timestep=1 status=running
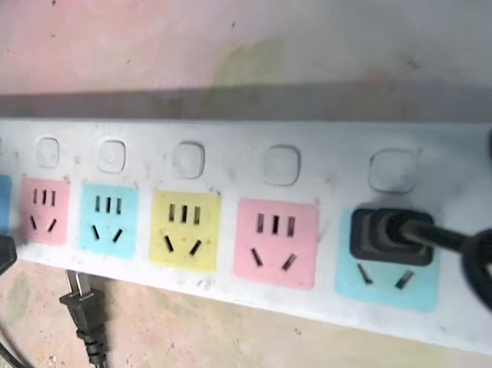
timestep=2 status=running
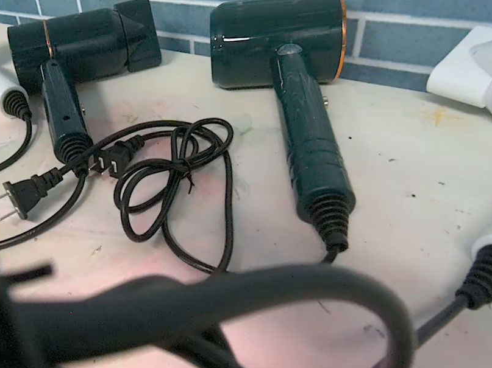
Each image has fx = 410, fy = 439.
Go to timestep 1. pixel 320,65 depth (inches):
8.4
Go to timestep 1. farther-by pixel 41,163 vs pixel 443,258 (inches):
1.4
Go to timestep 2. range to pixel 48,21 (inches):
15.0
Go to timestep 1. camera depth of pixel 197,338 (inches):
8.8
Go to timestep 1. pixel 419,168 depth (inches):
6.8
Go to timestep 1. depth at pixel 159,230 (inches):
7.6
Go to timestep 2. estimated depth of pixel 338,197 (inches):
10.1
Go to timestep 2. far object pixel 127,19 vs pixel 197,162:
pixel 127,19
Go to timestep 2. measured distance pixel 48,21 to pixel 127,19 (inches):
3.2
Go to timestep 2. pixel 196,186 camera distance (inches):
11.8
